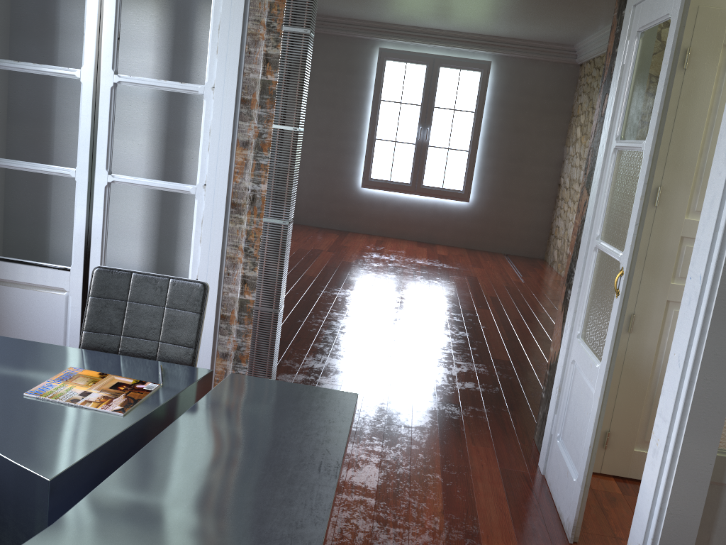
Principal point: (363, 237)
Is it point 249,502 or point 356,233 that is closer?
point 249,502

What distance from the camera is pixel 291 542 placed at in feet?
4.30

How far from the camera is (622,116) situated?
266 centimetres

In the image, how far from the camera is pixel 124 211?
10.4 ft

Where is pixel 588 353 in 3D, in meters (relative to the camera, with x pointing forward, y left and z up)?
(2.64, -0.95, -0.49)

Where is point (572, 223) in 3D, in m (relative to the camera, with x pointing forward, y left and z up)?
(7.91, -2.64, 0.18)

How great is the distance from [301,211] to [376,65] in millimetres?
2392

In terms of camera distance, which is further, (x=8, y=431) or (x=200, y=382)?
(x=200, y=382)

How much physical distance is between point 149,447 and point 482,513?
1615 mm

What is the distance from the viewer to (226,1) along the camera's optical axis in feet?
8.52

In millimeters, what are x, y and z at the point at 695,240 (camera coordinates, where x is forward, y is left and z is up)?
(1779, -943, -10)

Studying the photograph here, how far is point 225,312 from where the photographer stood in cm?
281

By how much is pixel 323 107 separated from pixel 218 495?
26.5 feet

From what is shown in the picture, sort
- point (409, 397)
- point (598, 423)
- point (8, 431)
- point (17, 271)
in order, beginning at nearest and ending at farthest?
1. point (8, 431)
2. point (598, 423)
3. point (17, 271)
4. point (409, 397)

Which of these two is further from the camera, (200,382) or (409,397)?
(409,397)

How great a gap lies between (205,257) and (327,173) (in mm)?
6588

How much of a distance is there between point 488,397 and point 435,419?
538 mm

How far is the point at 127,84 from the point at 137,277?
952 mm

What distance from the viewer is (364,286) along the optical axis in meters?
6.22

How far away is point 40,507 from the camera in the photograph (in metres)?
1.43

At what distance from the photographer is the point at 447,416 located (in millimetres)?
3545

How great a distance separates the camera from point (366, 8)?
783 centimetres

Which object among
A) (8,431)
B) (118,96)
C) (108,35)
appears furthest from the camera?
(118,96)
